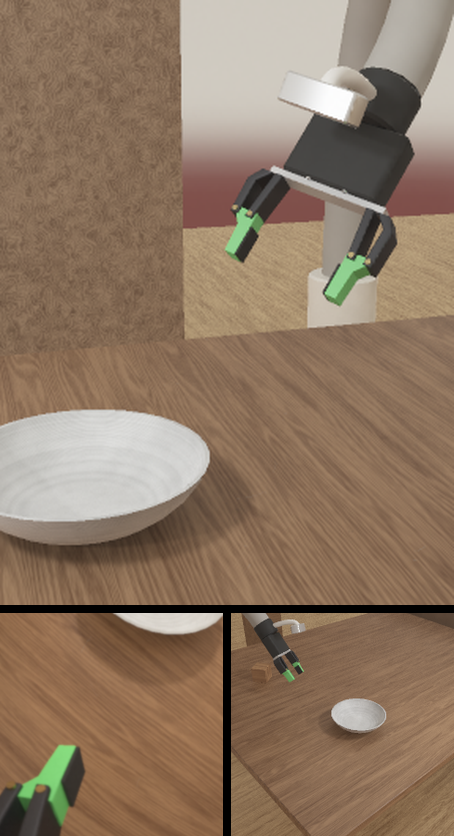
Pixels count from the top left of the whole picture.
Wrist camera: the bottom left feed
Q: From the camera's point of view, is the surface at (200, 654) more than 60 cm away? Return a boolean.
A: false
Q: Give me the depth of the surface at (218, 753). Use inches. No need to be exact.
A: around 10 in
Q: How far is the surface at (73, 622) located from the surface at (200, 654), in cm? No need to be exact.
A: around 15 cm
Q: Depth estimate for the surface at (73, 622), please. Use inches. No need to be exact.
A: around 10 in
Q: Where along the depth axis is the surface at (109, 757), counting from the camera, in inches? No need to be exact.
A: around 10 in
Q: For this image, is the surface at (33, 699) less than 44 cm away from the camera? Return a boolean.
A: true
